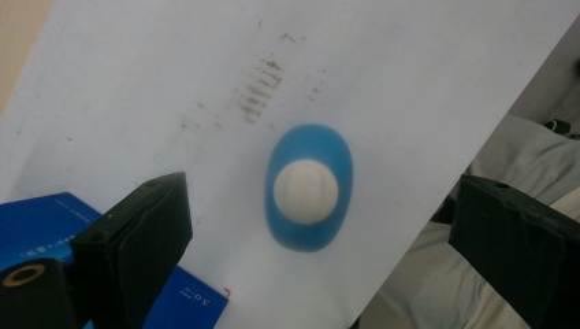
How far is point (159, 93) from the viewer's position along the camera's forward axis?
345 millimetres

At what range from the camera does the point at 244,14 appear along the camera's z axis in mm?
325

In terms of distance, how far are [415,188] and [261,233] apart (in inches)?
7.13

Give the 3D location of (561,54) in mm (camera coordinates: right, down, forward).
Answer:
(790, -322, 861)

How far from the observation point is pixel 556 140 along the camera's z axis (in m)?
0.415

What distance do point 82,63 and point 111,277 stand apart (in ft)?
1.269

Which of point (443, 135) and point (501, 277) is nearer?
point (501, 277)

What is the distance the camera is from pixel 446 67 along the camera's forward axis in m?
0.310

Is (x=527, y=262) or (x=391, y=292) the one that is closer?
(x=527, y=262)

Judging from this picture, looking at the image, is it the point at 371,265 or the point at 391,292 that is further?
the point at 391,292

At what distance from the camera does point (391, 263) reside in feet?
1.109

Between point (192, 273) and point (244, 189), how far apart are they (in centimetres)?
12.5

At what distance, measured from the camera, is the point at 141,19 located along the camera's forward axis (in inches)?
13.30

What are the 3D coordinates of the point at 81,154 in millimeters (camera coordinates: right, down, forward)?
(-258, -13, 363)

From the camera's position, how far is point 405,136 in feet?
1.057

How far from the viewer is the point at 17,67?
1.183ft

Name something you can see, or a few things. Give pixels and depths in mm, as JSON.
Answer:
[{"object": "white cap", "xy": [305, 191], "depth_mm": 143}]

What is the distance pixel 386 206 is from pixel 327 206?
0.683 feet
